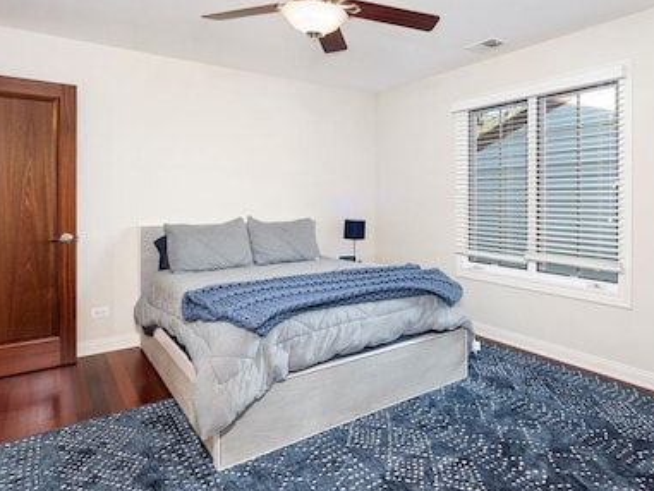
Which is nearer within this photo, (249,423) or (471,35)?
(249,423)

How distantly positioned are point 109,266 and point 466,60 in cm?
353

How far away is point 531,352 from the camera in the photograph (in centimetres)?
367

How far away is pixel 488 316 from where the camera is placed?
413 centimetres

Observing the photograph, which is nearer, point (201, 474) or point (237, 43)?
point (201, 474)

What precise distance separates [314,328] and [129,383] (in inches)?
64.4

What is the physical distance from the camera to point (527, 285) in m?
3.71

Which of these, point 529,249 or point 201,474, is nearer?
point 201,474

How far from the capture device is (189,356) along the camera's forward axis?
2.83 m

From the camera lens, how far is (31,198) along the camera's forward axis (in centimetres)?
385

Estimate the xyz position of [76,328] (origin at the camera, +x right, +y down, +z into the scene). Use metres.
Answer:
(-1.87, 0.61, 4.05)

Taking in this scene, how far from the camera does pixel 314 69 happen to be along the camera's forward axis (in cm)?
445

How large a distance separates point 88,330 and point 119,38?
2341 millimetres

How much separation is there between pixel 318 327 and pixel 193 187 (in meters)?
2.41

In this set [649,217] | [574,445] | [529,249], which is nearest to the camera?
[574,445]

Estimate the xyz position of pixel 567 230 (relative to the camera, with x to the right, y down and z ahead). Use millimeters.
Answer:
(1891, -109, 3402)

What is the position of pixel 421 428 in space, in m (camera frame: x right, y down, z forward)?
(0.54, 1.00, 2.64)

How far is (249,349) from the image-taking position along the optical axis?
2.43 m

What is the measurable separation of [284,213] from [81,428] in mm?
2629

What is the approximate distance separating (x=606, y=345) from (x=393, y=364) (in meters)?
1.60

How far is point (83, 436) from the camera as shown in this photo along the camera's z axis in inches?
111

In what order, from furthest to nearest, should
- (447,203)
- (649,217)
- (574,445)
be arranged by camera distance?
(447,203) > (649,217) > (574,445)

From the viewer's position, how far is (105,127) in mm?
4121
